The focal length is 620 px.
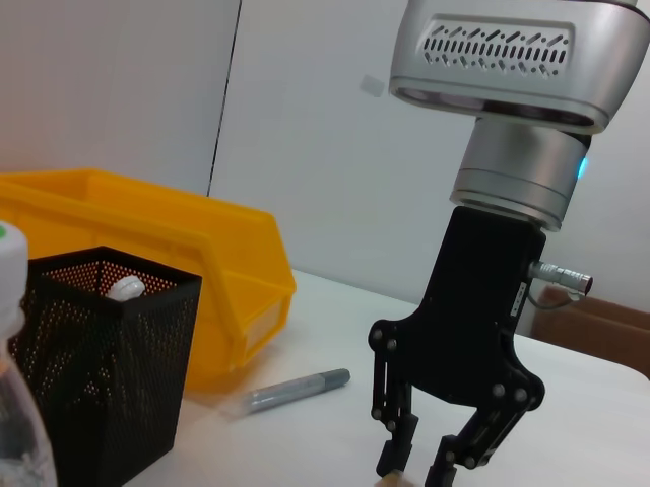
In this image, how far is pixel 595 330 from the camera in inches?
96.38

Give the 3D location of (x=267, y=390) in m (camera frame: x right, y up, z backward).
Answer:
(-0.037, -0.106, -0.458)

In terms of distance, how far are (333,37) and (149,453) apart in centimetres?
60.8

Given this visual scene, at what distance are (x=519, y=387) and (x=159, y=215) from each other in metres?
0.373

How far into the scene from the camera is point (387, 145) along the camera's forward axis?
80.4 centimetres

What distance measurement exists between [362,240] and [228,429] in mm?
458

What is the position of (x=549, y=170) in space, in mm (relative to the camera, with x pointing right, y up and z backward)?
(105, 34, -283)

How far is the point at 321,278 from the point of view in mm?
842

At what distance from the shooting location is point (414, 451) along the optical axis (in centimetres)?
43.5

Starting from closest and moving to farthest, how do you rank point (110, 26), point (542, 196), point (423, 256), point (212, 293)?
point (542, 196)
point (212, 293)
point (110, 26)
point (423, 256)

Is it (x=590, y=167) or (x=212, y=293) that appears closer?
(x=212, y=293)

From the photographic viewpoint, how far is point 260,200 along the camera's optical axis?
87.0cm

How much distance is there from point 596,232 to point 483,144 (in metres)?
2.678

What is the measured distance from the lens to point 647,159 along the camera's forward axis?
8.592ft

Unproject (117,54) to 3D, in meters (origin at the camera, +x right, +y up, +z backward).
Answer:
(-0.199, 0.191, -0.619)

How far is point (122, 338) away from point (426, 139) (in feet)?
1.878

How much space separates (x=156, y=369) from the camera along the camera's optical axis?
33.3 cm

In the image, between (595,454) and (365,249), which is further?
(365,249)

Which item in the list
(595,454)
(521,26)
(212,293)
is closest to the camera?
(521,26)

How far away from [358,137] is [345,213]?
0.103 m

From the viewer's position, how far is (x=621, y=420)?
22.45 inches

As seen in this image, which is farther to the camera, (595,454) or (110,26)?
(110,26)

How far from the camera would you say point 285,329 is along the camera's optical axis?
24.40 inches
